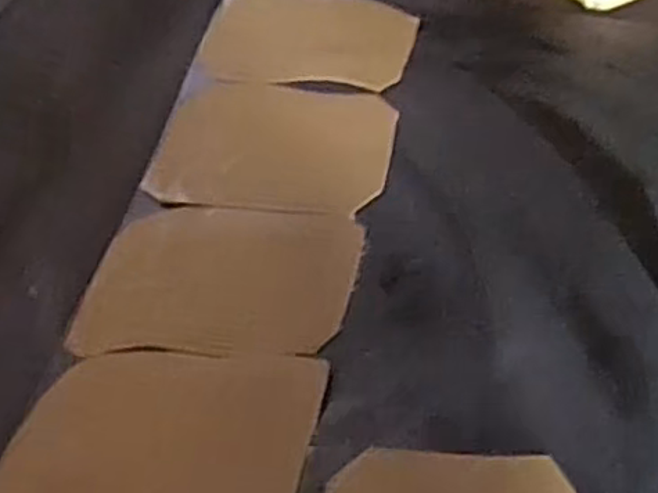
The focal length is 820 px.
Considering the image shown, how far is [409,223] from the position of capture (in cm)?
74.5

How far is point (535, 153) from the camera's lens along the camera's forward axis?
80.1 centimetres

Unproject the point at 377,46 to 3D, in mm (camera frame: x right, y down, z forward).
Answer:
(55, -227, 928)

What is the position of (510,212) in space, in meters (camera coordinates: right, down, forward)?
(0.167, -0.031, 0.751)

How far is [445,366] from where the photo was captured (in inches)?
24.50

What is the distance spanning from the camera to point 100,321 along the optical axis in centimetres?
70.1

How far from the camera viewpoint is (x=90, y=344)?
693 mm

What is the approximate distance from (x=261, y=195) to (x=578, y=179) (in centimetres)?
30.4

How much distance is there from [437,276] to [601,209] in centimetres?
17.2

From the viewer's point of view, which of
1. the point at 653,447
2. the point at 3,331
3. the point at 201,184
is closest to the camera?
the point at 653,447

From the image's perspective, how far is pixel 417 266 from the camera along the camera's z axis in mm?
709

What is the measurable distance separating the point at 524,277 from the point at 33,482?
1.364ft

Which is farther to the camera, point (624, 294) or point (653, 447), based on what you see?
point (624, 294)

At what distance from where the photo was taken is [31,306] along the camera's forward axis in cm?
75.7

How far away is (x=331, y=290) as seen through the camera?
0.696 m

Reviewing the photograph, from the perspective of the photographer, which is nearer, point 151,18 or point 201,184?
point 201,184

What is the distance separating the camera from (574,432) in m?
0.577

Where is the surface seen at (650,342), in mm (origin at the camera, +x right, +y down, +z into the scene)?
(243, 73, 614)

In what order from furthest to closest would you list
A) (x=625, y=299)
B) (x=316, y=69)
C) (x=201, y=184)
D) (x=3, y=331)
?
(x=316, y=69) > (x=201, y=184) > (x=3, y=331) > (x=625, y=299)

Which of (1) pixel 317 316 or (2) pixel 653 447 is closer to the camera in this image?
(2) pixel 653 447

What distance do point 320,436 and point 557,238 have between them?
286 mm

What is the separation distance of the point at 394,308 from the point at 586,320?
15.4 cm

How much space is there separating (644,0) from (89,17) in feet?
2.268
